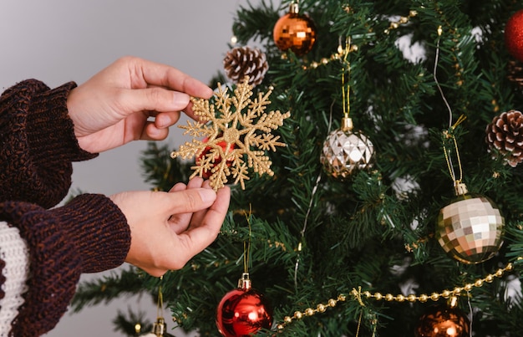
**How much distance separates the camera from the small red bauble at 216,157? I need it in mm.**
The camera is 820 millimetres from the small red bauble at 216,157.

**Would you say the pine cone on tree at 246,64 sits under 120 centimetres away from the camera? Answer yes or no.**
yes

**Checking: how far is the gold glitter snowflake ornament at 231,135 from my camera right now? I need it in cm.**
Roughly 82.0 centimetres from the viewpoint.

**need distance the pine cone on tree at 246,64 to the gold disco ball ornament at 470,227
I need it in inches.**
About 11.7 inches, straight-line.

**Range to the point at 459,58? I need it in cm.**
About 80.3 centimetres.

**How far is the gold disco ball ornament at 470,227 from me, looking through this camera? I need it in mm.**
753 millimetres from the camera.

